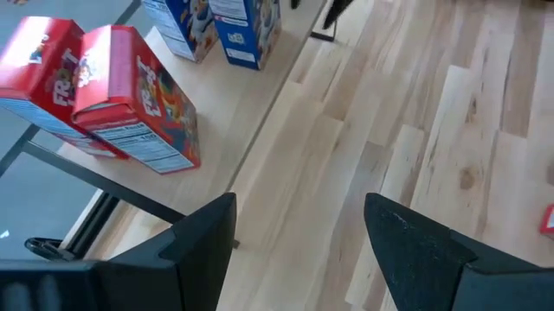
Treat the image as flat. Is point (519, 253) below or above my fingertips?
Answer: Below.
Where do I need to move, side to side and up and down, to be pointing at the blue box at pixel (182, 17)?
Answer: 4.3 inches left, 3.6 inches up.
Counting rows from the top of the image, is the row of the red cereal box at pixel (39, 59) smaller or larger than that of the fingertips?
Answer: Smaller.
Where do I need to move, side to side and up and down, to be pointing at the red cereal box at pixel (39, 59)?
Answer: 7.0 inches left, 2.1 inches up.
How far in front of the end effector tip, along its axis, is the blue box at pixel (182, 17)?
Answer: Approximately 8.4 inches.
